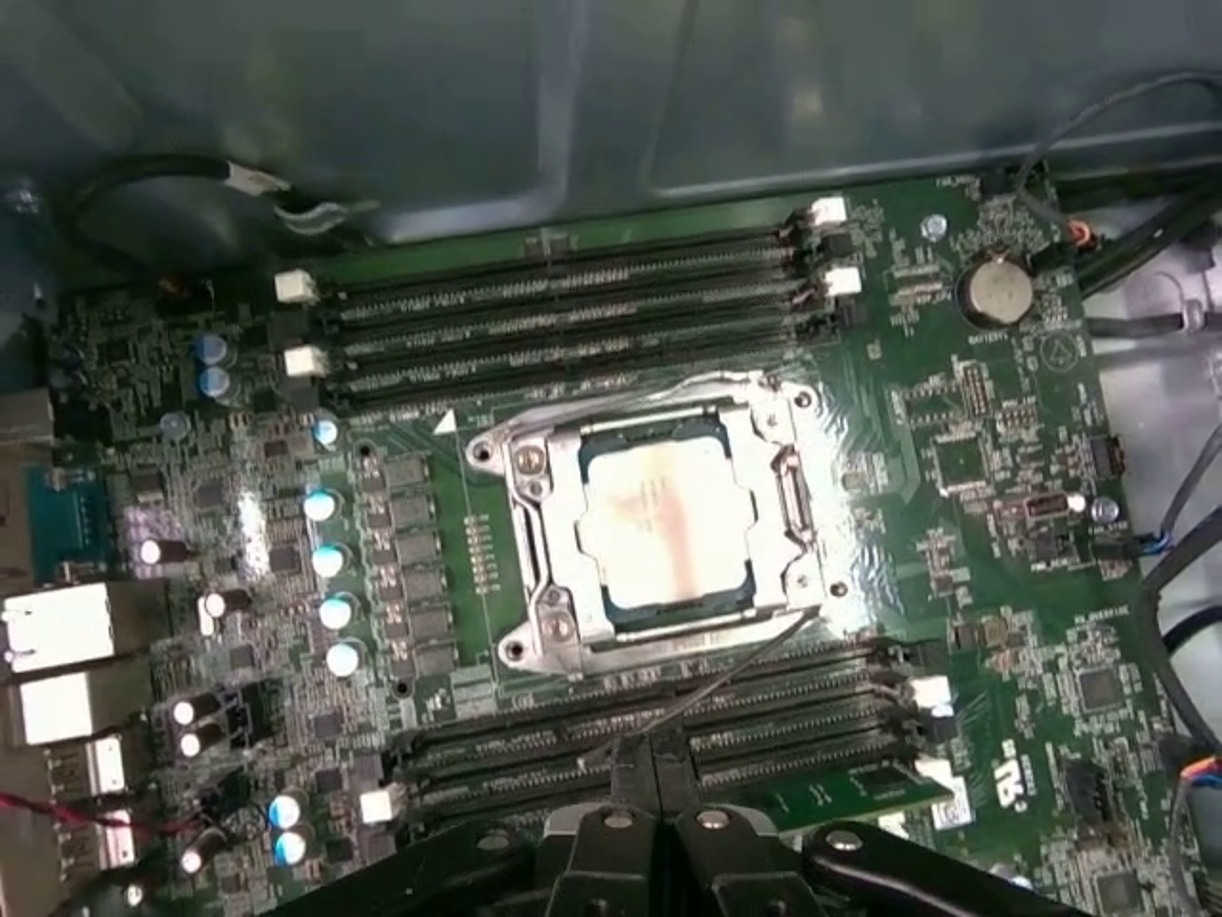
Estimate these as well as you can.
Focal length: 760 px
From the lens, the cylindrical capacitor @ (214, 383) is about 20.1 cm away.
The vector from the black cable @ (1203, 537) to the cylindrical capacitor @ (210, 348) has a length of 26.7 cm.
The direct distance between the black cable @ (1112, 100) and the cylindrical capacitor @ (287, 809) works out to 28.5 cm.
